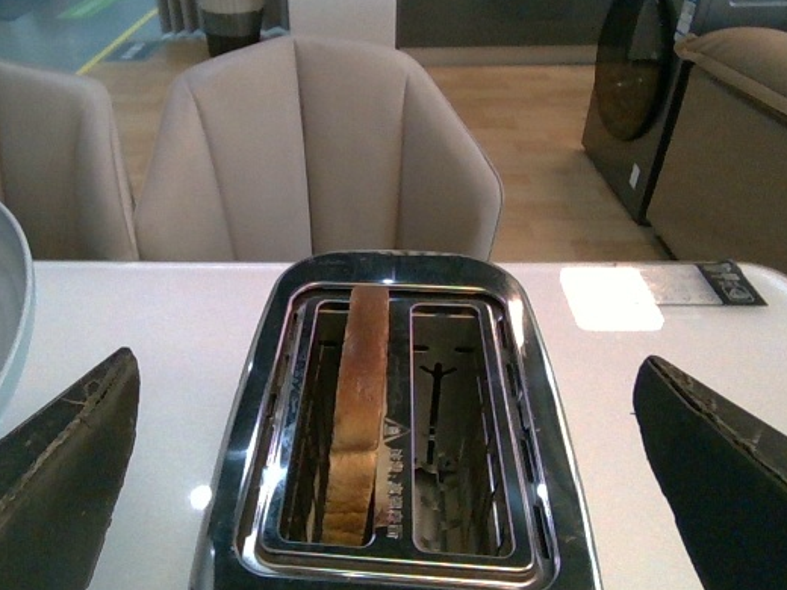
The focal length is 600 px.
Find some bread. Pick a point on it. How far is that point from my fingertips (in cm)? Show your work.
Where the fingertips would meet: pixel (383, 372), depth ≈ 10.0 cm
Bread: pixel (356, 413), depth ≈ 23.9 cm
Forward = object depth − fingertip depth = 23.9 − 10.0 = 13.9 cm
Right of the fingertips ≈ 0.0 cm
Down from the fingertips ≈ 4.7 cm
Total distance = √(forward² + right² + down²) = √(13.9² + 0.0² + 4.7²) = 14.7 cm
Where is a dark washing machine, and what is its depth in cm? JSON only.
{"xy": [675, 34], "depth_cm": 183.4}
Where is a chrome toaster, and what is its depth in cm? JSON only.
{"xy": [541, 504], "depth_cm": 23.9}
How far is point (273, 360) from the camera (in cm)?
31.1
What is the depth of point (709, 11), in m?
1.706
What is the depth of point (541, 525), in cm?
23.1
